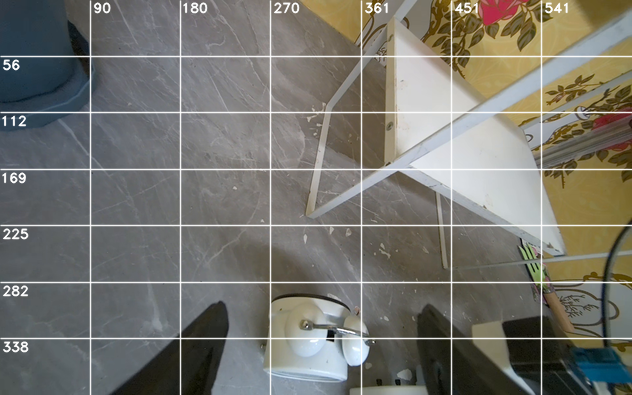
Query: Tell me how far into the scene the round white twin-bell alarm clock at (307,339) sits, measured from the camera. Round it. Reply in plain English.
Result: About 6 inches from the camera.
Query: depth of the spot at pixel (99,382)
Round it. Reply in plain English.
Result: Approximately 7 inches.
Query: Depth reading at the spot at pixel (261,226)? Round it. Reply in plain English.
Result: I'd estimate 10 inches.
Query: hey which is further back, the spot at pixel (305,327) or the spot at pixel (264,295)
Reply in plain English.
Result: The spot at pixel (264,295), it's more distant.
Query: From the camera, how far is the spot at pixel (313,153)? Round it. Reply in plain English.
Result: It's roughly 14 inches from the lens.
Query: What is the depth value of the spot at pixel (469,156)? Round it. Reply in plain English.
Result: Maybe 9 inches.
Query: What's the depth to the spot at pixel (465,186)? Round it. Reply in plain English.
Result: Around 8 inches.
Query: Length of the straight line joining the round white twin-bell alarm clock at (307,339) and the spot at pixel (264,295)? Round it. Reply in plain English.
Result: Roughly 4 inches.
